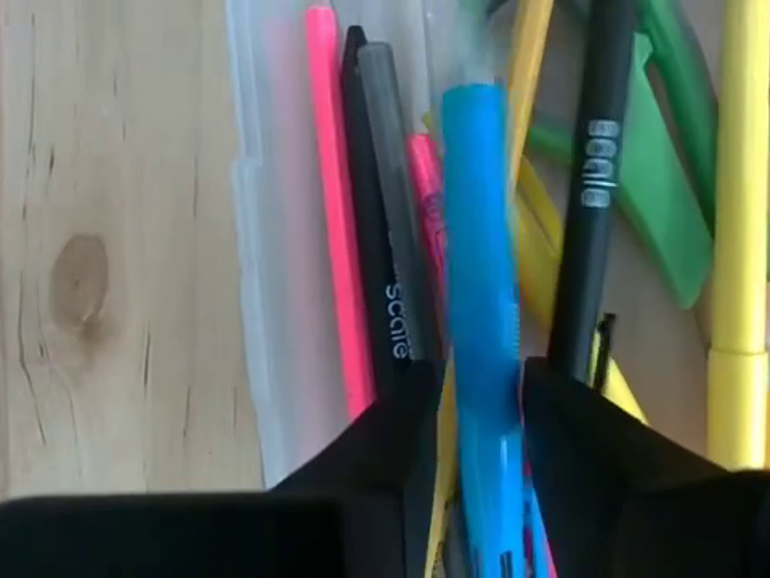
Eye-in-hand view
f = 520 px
The up/down offset of the blue pen at (483, 291) from the tool axis, in the gripper's frame, is 0.021 m up.
